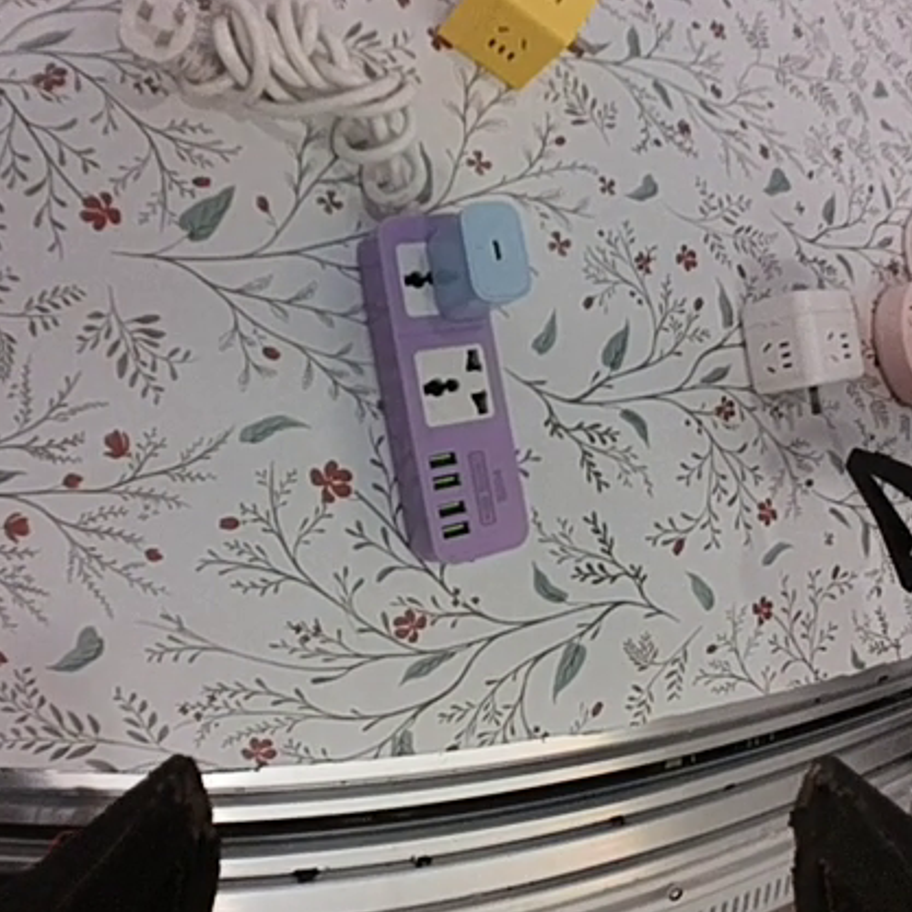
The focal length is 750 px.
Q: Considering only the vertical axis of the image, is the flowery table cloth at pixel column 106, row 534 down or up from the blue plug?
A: down
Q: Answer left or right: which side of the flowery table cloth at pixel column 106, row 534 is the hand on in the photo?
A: right
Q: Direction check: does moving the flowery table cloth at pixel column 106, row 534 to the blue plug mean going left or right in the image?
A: right
